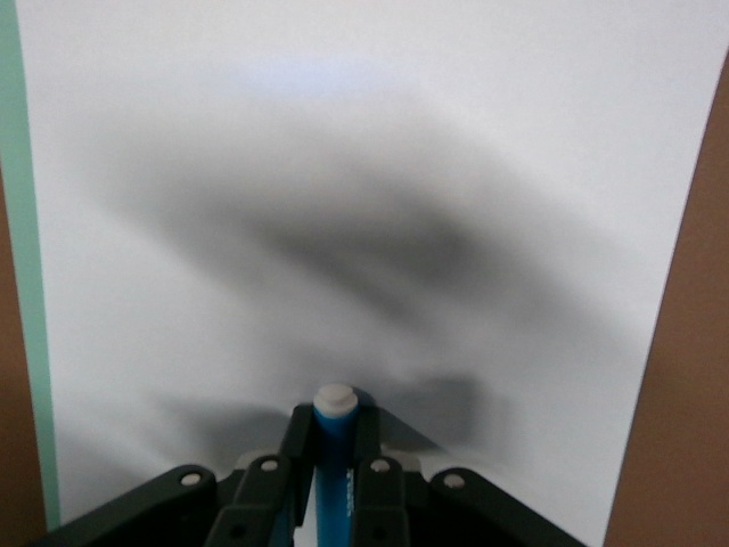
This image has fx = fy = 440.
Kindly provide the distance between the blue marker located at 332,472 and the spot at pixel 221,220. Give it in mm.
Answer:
92 millimetres
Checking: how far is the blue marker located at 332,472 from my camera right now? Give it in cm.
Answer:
14.8 centimetres
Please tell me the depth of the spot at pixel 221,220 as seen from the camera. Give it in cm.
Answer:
14.5 centimetres
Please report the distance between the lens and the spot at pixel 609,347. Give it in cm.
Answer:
14.8 centimetres
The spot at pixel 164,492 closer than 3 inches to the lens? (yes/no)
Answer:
no
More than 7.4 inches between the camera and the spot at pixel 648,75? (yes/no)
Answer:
no
